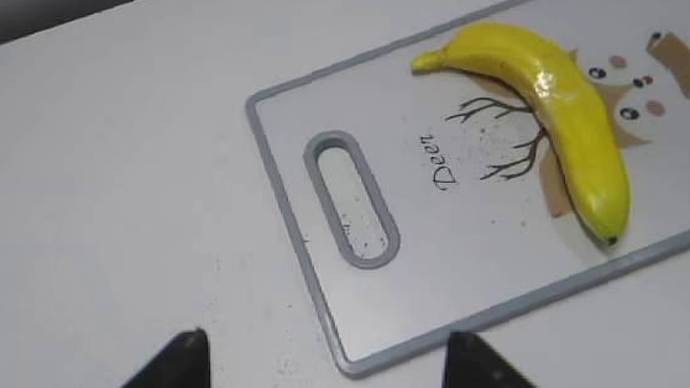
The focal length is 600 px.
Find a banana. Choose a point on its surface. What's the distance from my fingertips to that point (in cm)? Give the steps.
Where the fingertips would meet: at (326, 378), depth ~ 12.0 cm
Banana: at (507, 53), depth ~ 40.9 cm
Forward = object depth - fingertip depth = 40.9 - 12.0 = 28.9 cm
Right of the fingertips ~ 12.7 cm
Down from the fingertips ~ -14.0 cm
Straight-line distance = sqrt(forward**2 + right**2 + down**2) = sqrt(28.9**2 + 12.7**2 + (-14.0)**2) = 34.5 cm
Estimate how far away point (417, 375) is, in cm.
35.6
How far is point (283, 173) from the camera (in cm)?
42.8
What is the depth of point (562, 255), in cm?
37.0
